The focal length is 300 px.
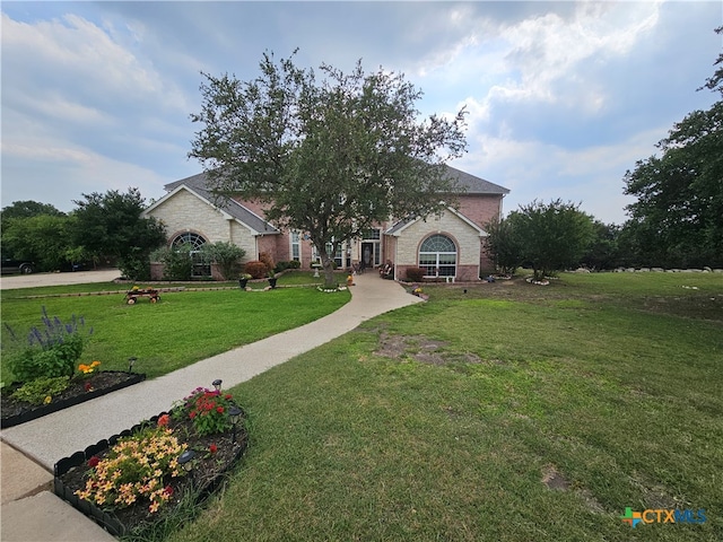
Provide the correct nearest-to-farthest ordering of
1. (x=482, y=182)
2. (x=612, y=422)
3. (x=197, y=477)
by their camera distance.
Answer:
(x=197, y=477) → (x=612, y=422) → (x=482, y=182)

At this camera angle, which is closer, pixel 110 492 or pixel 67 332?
pixel 110 492

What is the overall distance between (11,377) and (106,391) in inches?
75.4

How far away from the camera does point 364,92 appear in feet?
40.3

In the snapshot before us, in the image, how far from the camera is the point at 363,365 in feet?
18.9

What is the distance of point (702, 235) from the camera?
10516 millimetres

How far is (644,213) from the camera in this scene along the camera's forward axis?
11.7 m

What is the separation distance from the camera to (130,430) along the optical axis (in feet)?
11.5

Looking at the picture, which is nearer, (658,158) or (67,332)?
(67,332)

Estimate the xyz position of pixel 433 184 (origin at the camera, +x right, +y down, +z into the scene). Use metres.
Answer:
(3.39, -4.08, 14.38)

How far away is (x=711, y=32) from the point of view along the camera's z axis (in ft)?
30.5

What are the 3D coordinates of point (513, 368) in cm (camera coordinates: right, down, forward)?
(282, 182, 565)

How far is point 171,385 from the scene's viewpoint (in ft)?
16.2

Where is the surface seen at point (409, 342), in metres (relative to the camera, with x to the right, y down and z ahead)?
(1.14, 1.71, 7.25)

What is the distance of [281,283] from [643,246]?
17.3m

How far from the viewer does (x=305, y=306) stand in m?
11.4

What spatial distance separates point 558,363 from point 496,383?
189 centimetres

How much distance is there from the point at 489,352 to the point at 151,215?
21465 millimetres

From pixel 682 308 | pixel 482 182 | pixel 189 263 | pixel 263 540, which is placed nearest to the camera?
pixel 263 540

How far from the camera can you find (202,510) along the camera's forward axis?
258 cm

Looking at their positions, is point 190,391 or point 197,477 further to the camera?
point 190,391

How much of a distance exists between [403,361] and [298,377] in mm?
2069

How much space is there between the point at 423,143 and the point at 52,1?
1181 centimetres
